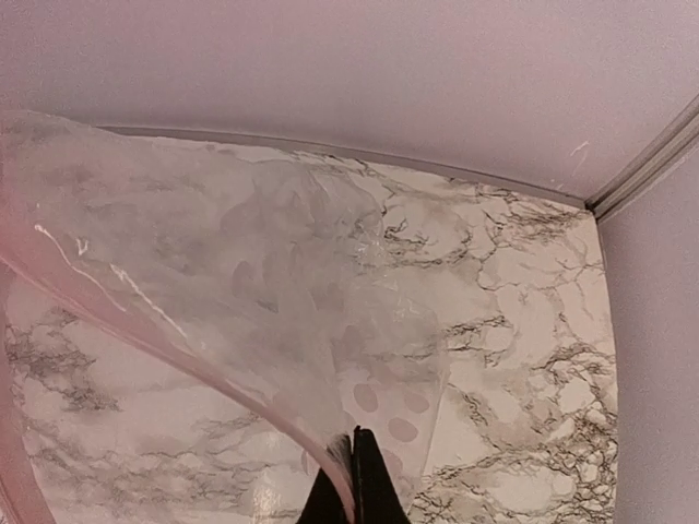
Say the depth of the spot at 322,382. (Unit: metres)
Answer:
Maybe 0.329 metres.
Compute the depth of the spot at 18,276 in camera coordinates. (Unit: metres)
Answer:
Approximately 0.328 metres.
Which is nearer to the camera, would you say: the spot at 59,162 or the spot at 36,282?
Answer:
Looks like the spot at 36,282.
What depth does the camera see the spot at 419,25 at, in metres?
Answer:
Somewhere near 0.299 metres.
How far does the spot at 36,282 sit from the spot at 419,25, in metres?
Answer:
Around 0.490 metres.
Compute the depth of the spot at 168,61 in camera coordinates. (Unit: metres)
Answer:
The camera is 0.350 metres from the spot at 168,61.
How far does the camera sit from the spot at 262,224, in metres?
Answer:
I'd estimate 0.387 metres.
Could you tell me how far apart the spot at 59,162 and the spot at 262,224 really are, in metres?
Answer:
~0.302 metres
